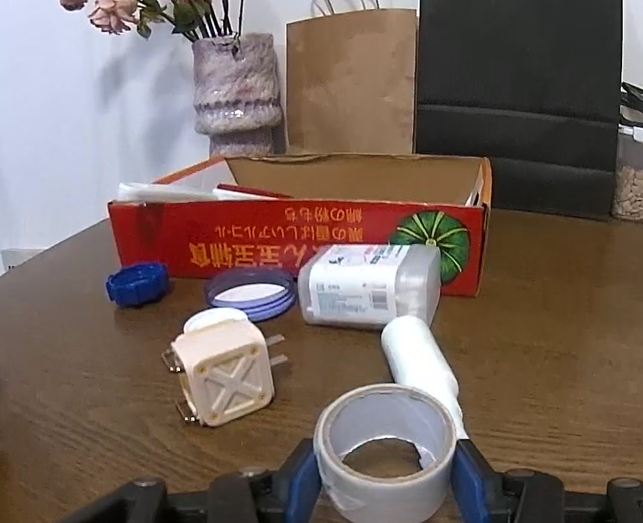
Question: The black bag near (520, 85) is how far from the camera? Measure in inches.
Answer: about 20.9 inches

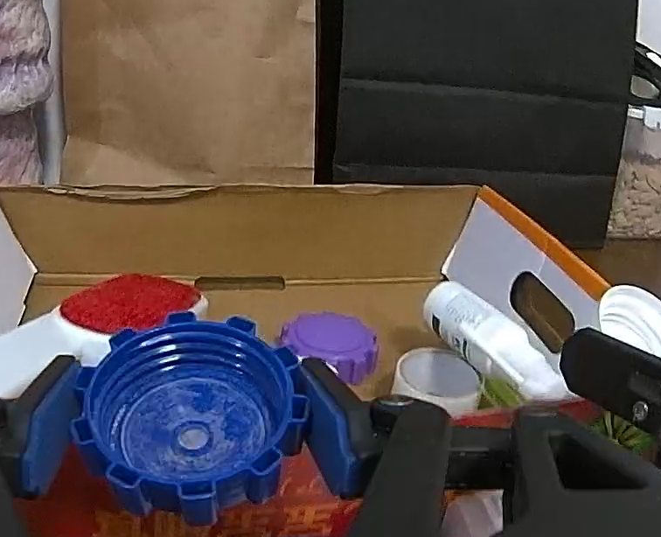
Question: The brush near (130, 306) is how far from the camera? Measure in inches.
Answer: about 11.2 inches

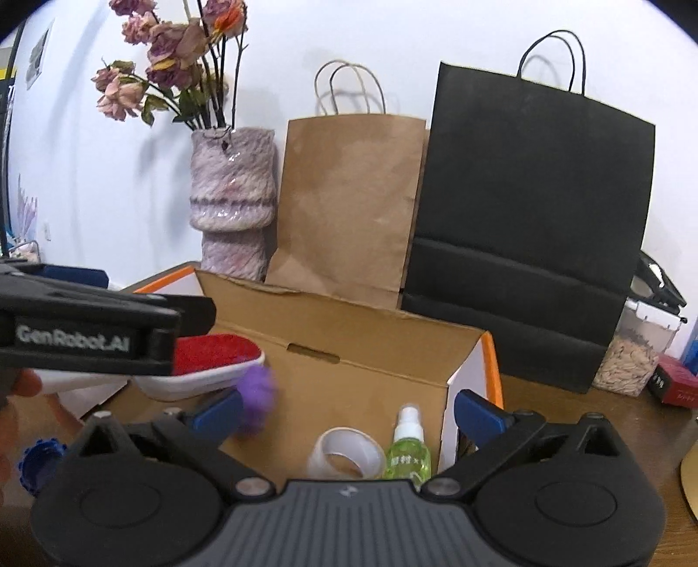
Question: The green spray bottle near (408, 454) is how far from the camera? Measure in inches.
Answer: about 7.7 inches

